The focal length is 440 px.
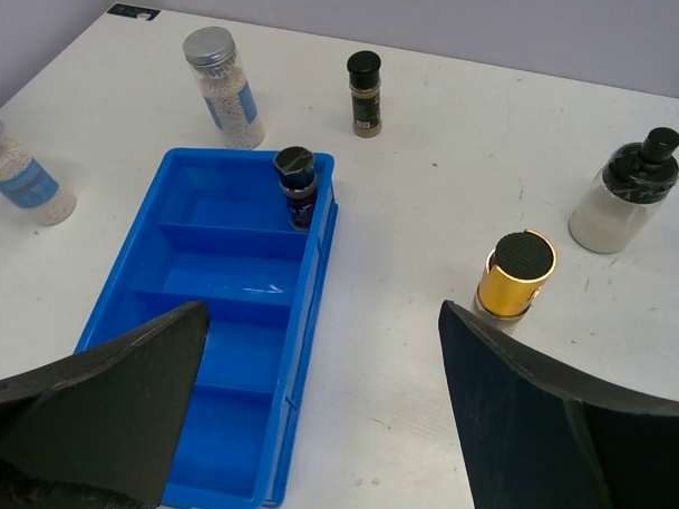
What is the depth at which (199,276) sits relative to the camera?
1.662 ft

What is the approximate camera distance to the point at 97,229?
1.852ft

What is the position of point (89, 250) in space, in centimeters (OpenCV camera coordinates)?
(-31.6, -0.5, 54.8)

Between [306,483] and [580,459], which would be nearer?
[580,459]

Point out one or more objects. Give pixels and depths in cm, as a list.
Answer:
- tray (128, 312): 43.9 cm
- yellow bottle (515, 274): 28.7 cm

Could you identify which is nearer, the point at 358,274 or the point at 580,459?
the point at 580,459

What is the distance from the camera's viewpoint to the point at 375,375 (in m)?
0.432

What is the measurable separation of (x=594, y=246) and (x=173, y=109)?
61.1 centimetres

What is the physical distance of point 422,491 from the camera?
0.374 m

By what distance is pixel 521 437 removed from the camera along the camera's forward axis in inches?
3.26

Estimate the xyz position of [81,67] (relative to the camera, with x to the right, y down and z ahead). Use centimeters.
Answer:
(-45.1, -32.8, 76.4)

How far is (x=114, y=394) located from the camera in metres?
0.090

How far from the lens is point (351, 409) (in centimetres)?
41.7

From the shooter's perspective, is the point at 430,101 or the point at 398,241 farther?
the point at 430,101

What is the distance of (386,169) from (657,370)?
364mm

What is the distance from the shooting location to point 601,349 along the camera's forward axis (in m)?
0.423

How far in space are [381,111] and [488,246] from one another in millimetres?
259

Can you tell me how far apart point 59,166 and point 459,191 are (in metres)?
0.568
